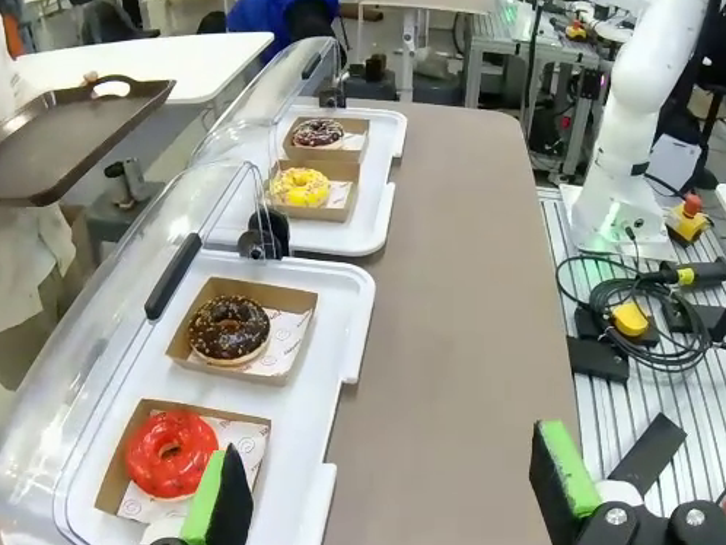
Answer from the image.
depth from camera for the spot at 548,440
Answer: 134 millimeters
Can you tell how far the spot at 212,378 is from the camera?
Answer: 553 millimeters
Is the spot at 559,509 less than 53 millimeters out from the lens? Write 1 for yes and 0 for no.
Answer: 0
